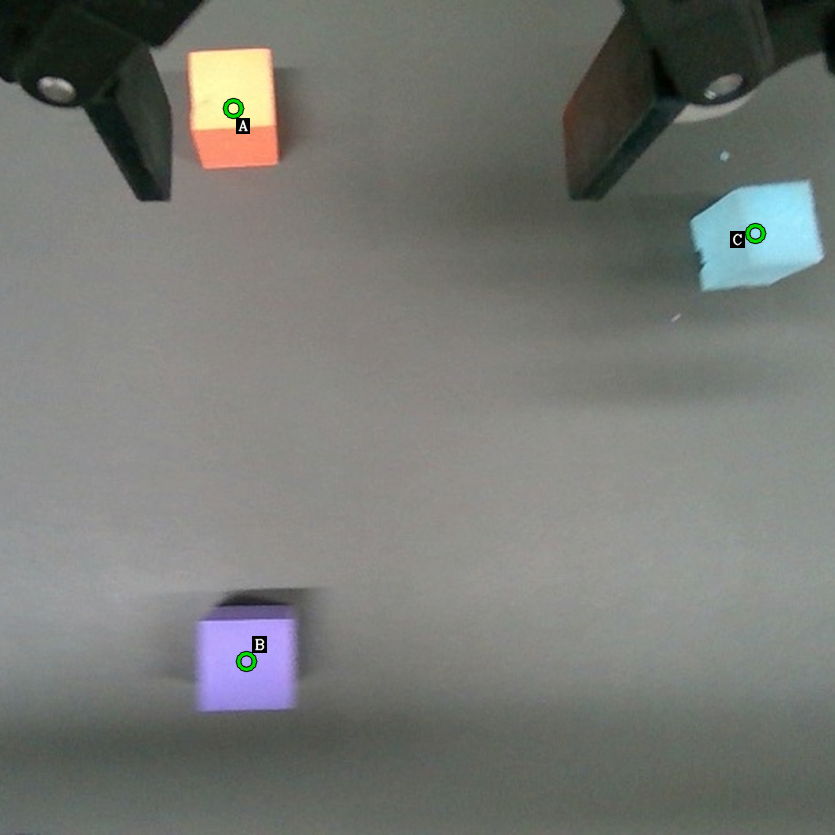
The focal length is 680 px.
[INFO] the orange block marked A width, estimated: 0.066 m.
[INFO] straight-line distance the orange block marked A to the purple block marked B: 0.403 m.
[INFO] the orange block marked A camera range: 0.506 m.
